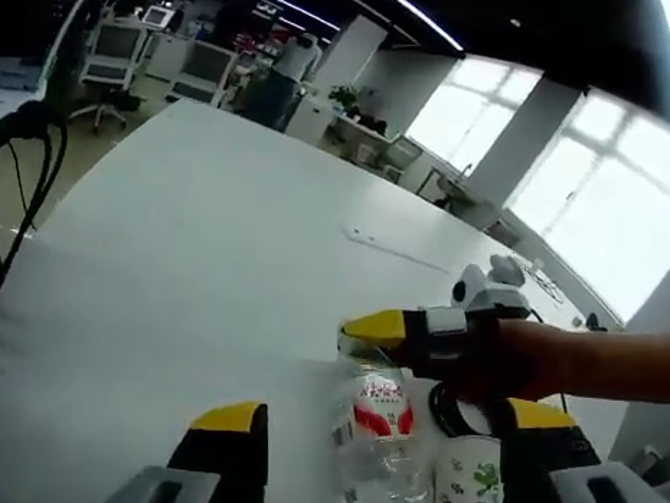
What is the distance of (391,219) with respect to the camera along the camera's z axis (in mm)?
780

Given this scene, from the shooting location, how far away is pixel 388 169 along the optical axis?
3101 mm

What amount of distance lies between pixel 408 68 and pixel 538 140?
352.8cm

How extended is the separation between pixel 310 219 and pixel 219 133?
38.2 centimetres

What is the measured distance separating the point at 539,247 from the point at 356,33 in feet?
16.837

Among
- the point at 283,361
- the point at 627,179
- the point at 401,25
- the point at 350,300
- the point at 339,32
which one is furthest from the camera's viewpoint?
the point at 339,32

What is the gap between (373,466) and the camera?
0.528ft

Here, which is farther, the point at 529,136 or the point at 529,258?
the point at 529,136

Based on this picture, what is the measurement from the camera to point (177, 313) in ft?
0.787

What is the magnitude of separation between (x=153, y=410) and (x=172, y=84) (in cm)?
268.6

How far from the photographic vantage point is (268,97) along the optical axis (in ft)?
8.172

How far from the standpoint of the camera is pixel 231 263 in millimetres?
333

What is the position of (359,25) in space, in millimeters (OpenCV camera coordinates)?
(264, -4419, 4699)

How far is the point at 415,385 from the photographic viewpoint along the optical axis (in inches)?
12.14

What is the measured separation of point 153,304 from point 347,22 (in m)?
6.432

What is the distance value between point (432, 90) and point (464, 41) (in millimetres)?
1042

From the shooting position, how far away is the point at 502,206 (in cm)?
279.3

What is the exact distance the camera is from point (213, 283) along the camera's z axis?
0.294 m

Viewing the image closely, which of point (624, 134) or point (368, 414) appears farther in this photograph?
point (624, 134)

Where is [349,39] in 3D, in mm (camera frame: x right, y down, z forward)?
(97, -4122, 4856)

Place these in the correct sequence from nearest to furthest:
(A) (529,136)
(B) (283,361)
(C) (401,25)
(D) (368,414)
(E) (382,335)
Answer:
1. (D) (368,414)
2. (E) (382,335)
3. (B) (283,361)
4. (A) (529,136)
5. (C) (401,25)

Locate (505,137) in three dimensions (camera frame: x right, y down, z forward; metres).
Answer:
(1.897, -1.363, 2.921)
